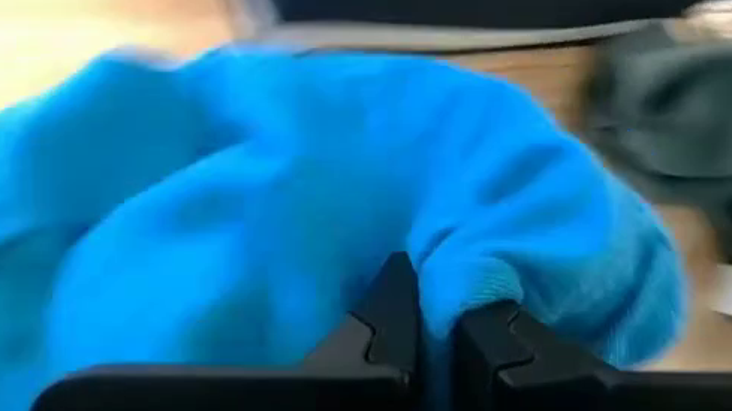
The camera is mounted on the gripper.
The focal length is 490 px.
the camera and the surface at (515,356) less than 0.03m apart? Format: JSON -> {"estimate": false}
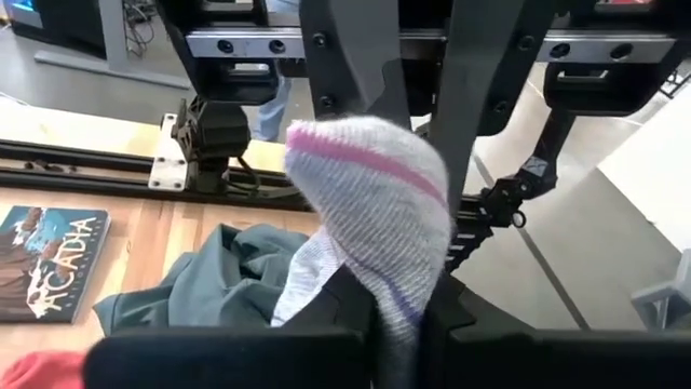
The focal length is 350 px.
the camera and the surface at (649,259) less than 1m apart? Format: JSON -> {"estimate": false}
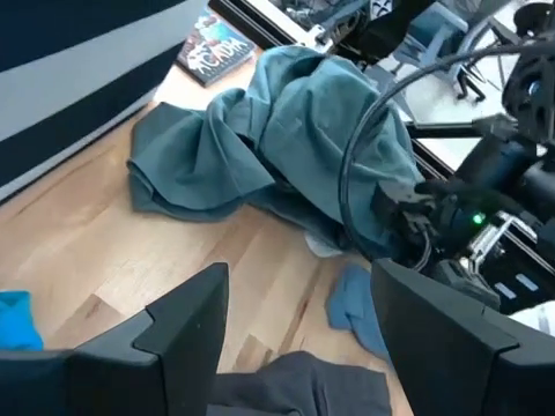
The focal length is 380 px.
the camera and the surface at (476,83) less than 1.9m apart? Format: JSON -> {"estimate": false}
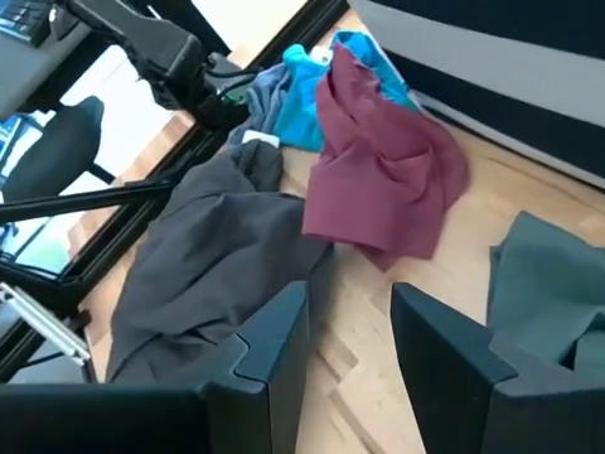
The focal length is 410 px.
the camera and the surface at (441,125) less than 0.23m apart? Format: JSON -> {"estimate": false}
